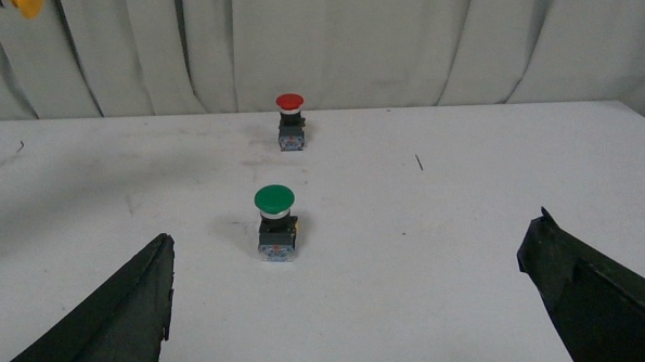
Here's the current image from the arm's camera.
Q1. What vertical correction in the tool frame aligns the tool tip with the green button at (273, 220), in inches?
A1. Move 8.1 in down.

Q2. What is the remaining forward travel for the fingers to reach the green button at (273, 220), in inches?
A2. 9.6 in or so.

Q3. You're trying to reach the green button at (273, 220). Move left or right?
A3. Hmm, left.

